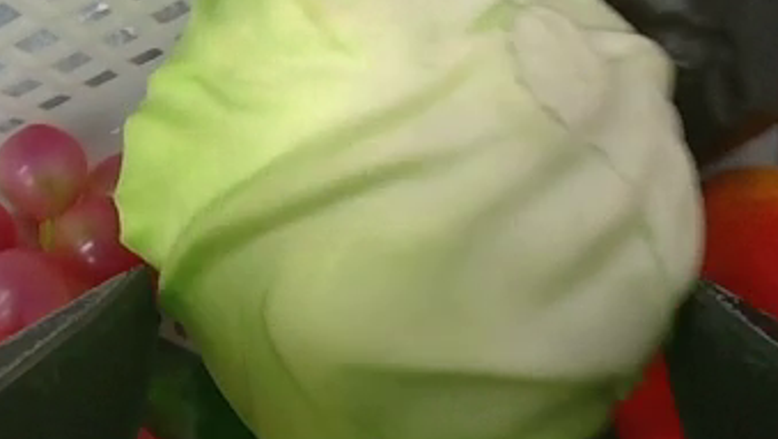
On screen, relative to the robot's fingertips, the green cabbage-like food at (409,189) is higher.
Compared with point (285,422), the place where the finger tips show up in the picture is higher.
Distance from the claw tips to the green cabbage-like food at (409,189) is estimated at 0.044 m.
